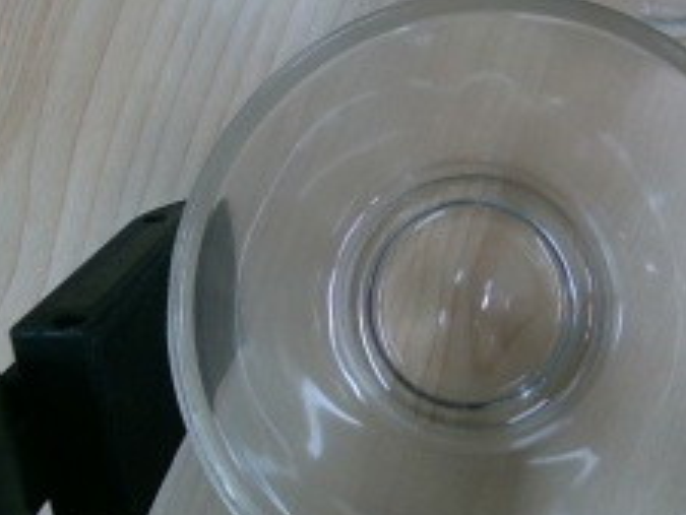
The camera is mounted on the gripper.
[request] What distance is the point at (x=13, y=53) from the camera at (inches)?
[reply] around 7.1 in
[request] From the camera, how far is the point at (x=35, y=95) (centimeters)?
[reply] around 17.9 cm
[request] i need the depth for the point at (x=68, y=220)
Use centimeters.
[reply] around 17.5 cm
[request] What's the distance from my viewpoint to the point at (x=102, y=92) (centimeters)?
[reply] around 17.5 cm
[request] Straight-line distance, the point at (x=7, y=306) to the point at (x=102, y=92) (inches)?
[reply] around 2.3 in
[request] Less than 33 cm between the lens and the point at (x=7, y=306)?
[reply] yes
